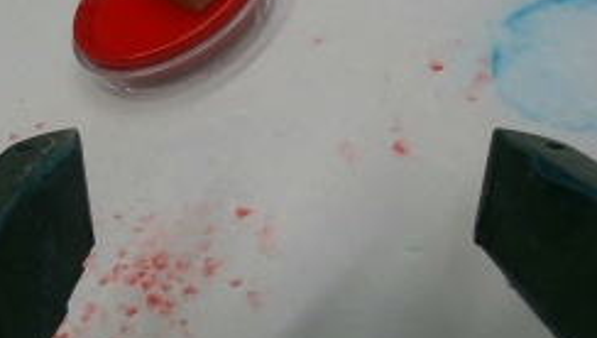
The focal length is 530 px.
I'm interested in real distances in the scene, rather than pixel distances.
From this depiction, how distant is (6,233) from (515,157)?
0.083m

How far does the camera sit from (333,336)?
118 millimetres

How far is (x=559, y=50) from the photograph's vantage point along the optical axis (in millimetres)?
145

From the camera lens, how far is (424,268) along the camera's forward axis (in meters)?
0.121

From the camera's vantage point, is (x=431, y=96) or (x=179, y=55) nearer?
(x=431, y=96)

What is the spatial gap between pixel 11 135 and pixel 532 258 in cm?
18.3

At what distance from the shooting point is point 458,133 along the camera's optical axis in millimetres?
139

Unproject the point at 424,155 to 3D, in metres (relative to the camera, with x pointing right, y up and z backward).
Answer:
(0.032, 0.003, -0.138)

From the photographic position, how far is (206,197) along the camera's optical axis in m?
0.150

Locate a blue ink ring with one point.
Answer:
[595, 55]

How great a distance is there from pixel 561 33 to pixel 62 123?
0.534 feet

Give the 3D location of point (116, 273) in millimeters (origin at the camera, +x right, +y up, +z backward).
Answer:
(-51, -29, -144)

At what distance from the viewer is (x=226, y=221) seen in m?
0.143

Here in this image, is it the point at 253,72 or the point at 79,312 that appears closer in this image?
the point at 79,312

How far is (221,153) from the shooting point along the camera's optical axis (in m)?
0.158

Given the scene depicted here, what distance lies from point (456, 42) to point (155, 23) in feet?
0.328

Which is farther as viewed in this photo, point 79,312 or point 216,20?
point 216,20

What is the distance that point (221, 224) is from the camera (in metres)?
0.143
